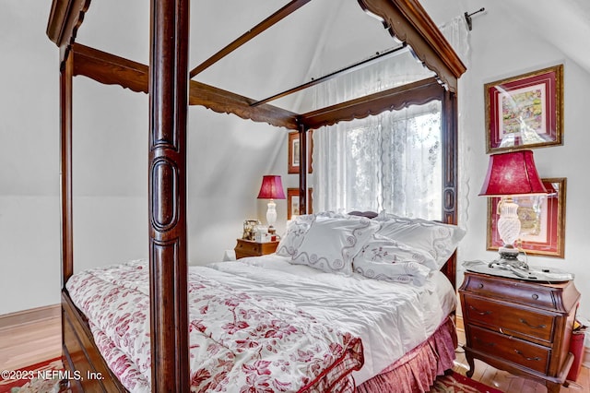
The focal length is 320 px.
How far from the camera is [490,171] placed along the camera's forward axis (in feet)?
6.64

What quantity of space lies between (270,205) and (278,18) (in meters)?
2.53

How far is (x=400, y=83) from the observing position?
304 centimetres

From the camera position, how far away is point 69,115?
1899 millimetres

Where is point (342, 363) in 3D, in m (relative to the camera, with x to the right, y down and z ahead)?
(0.16, 0.55, 1.04)

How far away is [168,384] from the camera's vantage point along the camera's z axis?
733 millimetres

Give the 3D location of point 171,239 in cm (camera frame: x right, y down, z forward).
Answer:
(-28, 10, 72)

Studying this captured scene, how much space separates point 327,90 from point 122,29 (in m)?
2.07

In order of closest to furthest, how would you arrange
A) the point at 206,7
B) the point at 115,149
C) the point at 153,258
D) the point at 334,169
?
1. the point at 153,258
2. the point at 206,7
3. the point at 115,149
4. the point at 334,169

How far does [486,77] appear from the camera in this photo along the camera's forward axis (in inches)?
101

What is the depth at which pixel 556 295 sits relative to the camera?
5.45 ft

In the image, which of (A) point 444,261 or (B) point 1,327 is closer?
(A) point 444,261

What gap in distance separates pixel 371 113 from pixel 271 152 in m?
1.67

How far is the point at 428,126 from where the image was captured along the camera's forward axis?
2.84m

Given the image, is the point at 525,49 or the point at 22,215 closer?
the point at 525,49

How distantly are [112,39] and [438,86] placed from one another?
2.49 meters

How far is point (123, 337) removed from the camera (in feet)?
3.44

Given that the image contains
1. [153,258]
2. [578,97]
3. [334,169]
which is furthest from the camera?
[334,169]

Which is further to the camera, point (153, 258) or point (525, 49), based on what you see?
point (525, 49)

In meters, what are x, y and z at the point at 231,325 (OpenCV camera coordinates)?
(-0.22, 0.44, 1.10)

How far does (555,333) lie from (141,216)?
3560 mm

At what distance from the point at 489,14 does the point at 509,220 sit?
1.68 m

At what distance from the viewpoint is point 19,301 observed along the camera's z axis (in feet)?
9.22
